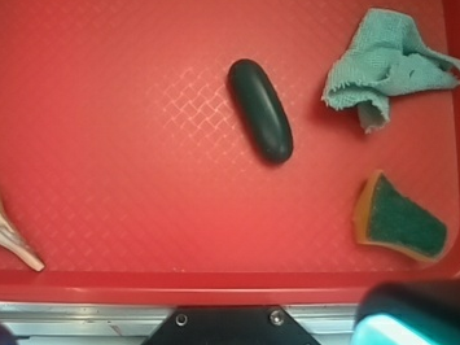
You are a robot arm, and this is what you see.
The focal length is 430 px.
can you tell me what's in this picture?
a red tray holding a dark green oblong object, a crumpled teal cloth and a green and orange sponge, with part of a pale object at the left edge.
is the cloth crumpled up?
yes, it's crumpled
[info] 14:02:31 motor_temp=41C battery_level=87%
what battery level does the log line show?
87%
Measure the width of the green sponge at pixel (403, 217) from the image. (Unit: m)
Just about 0.036 m.
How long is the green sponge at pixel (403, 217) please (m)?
That's around 0.060 m.
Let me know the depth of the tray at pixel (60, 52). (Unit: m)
It's roughly 0.305 m from the lens.
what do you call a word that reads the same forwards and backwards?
a palindrome
